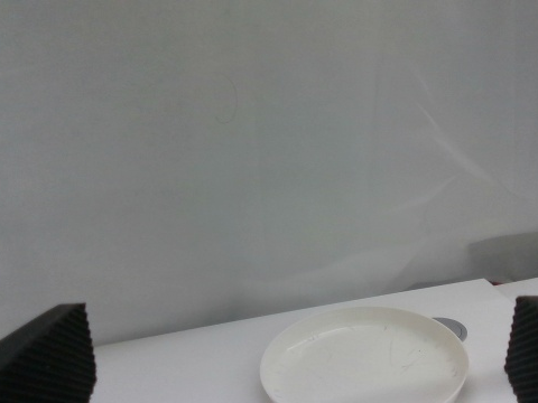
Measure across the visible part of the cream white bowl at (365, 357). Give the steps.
True size ~ 18.9 cm
Edge pixels: (263, 354), (466, 354)
Apparent size = 466 - 263 = 203 px
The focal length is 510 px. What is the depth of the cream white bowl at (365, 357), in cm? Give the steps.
Depth = focal length * true size / apparent size = 510 * 18.9 / 203 = 47.5 cm
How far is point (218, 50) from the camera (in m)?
0.547
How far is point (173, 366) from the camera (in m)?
0.529
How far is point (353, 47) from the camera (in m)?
0.578
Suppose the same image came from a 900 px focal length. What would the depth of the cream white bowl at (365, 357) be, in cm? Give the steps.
Depth = focal length * true size / apparent size = 900 * 18.9 / 203 = 83.8 cm
